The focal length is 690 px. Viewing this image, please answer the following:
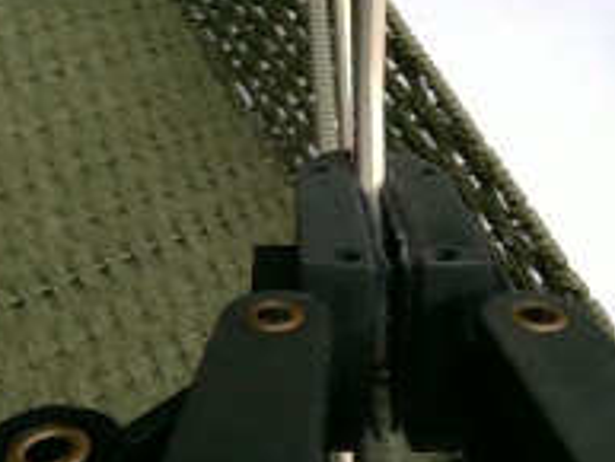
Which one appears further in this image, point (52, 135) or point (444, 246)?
point (52, 135)

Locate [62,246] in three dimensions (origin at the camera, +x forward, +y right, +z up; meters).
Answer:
(0.290, -0.102, -0.007)

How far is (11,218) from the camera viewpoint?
0.29m

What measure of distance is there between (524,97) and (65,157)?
0.32 meters

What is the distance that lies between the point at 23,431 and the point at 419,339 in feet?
0.15

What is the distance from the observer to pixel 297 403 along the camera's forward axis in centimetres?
6.4

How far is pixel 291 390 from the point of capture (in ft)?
0.21

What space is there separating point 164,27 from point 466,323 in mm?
317

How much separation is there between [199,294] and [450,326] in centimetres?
23.1

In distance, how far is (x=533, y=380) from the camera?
6.6 cm

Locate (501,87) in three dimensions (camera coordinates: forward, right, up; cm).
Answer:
(47.5, 13.5, 9.9)

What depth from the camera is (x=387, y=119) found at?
284 mm

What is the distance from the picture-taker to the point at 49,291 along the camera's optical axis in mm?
280

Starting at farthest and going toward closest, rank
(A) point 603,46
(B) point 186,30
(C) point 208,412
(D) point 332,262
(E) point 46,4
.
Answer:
(A) point 603,46
(B) point 186,30
(E) point 46,4
(D) point 332,262
(C) point 208,412

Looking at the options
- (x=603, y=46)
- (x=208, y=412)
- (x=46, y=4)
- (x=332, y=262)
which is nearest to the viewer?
(x=208, y=412)

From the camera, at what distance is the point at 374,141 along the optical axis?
0.365 ft

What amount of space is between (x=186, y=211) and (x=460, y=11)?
28.0 centimetres

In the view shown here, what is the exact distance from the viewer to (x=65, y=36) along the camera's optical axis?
33.5cm

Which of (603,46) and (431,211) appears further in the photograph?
(603,46)

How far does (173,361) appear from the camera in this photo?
0.948 ft

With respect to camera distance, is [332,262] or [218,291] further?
[218,291]

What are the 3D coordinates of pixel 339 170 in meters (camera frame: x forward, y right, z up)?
(0.120, 0.006, 0.011)

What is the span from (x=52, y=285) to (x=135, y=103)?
101 mm
